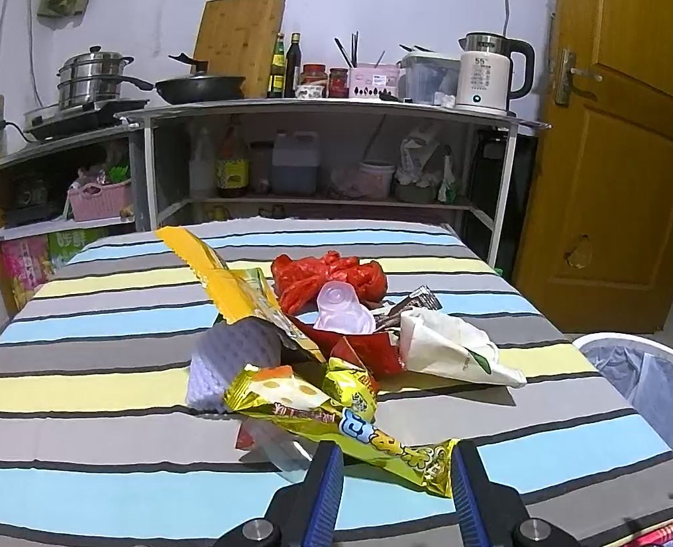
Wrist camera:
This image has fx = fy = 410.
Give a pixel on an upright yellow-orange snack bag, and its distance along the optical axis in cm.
x=226, y=281, 20cm
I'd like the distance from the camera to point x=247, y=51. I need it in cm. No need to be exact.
~126cm
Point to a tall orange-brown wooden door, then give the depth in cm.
x=630, y=102, 100cm
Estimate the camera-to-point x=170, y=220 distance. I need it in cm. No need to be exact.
~125cm
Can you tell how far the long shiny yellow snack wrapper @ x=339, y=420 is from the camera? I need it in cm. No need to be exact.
~18cm
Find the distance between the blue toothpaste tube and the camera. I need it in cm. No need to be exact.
No blue toothpaste tube in view
